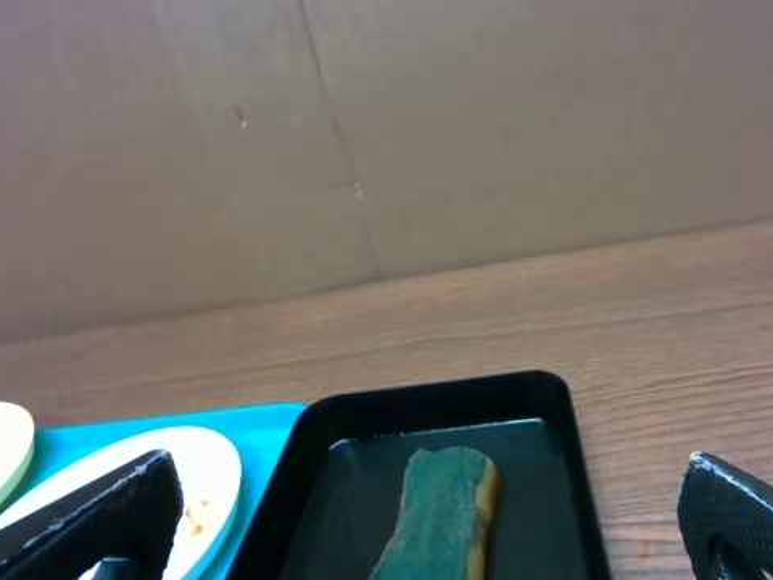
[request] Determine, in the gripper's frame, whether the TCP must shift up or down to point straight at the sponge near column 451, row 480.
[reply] down
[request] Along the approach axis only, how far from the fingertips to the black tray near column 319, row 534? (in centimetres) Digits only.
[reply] 15.3
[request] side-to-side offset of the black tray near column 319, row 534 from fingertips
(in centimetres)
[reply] left 6.6
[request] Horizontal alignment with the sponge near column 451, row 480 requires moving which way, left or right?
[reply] right
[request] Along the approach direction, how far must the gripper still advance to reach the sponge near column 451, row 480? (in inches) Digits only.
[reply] 6.1
